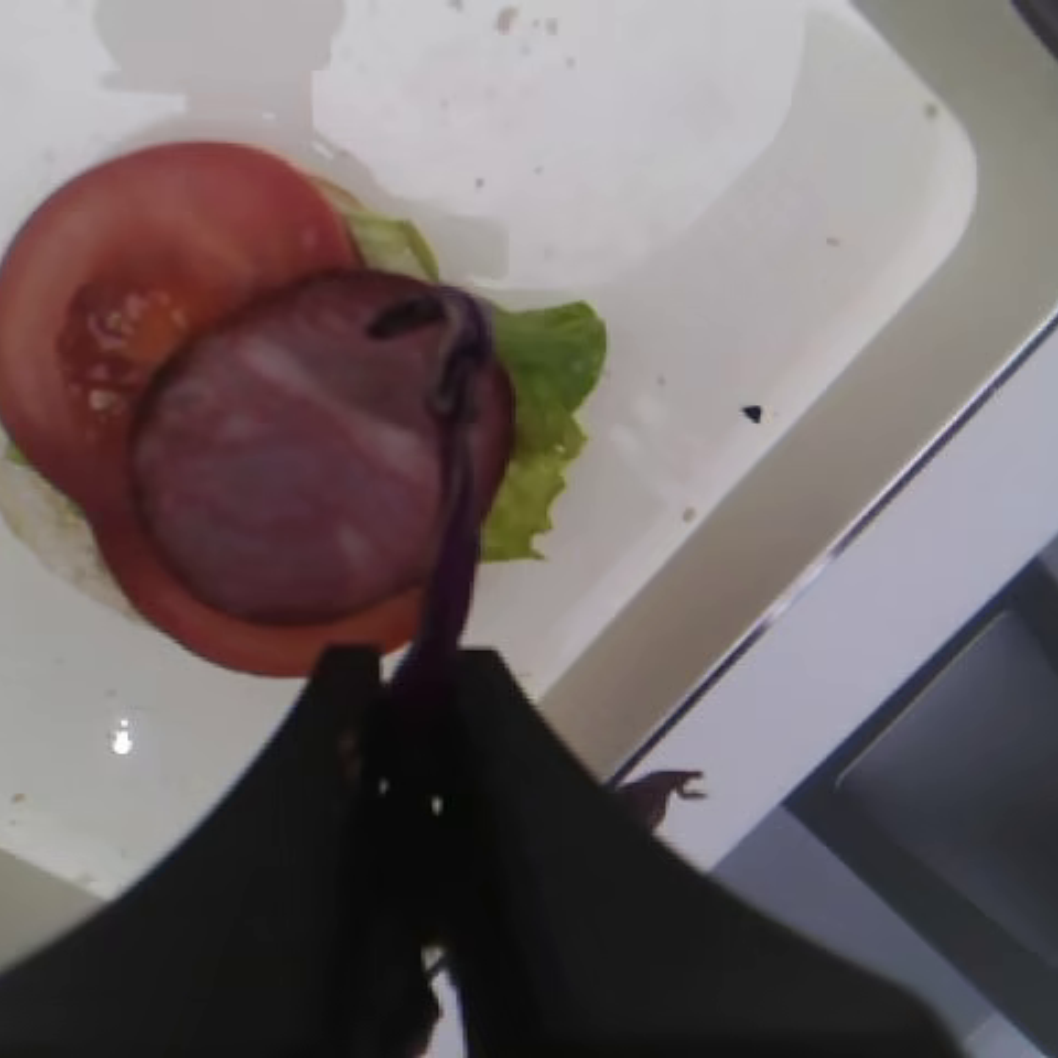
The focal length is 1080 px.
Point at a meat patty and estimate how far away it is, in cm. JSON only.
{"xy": [296, 468], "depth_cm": 16.4}
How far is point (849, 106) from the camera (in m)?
0.195
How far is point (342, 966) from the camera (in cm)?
6.7
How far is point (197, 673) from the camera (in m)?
0.221
